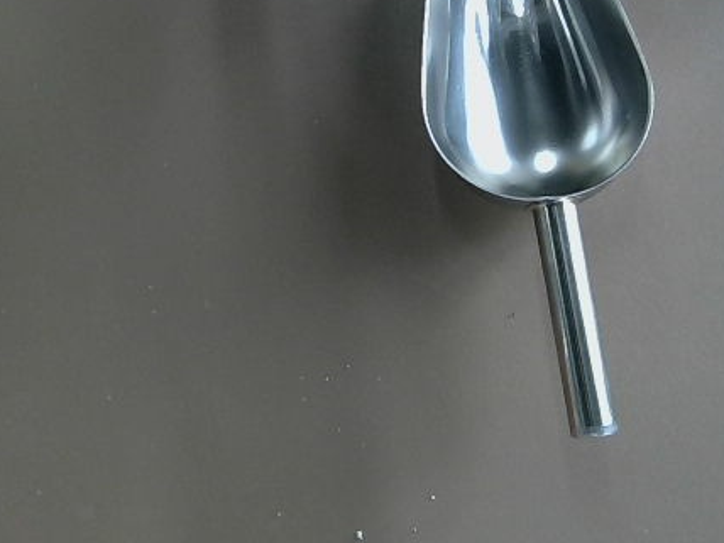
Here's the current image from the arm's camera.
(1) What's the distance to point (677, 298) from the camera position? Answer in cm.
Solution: Close to 35.3 centimetres.
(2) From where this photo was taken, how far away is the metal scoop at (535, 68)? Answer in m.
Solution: 0.345 metres, roughly.
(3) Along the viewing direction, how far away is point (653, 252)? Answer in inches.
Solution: Roughly 14.0 inches.
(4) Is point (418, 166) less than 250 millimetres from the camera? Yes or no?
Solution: no
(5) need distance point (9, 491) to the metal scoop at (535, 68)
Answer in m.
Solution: Roughly 0.312 metres in a straight line.
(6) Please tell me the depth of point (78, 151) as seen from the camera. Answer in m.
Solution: The depth is 0.388 metres.
